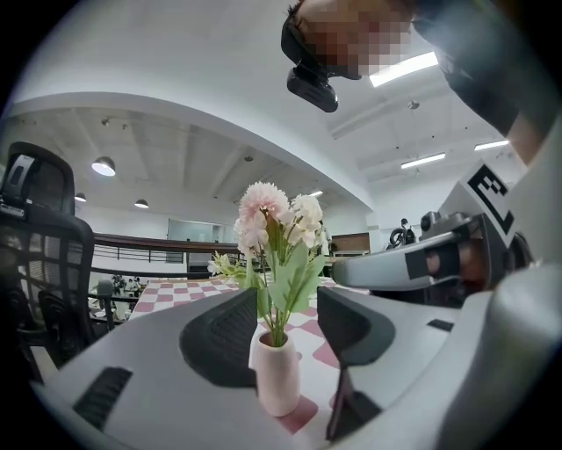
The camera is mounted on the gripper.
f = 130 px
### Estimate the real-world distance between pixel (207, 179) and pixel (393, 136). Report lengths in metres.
They're about 6.86 m apart.

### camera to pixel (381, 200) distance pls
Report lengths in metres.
I'd say 4.77 m.

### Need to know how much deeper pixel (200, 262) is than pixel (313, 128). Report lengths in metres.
It's 3.90 m farther away.

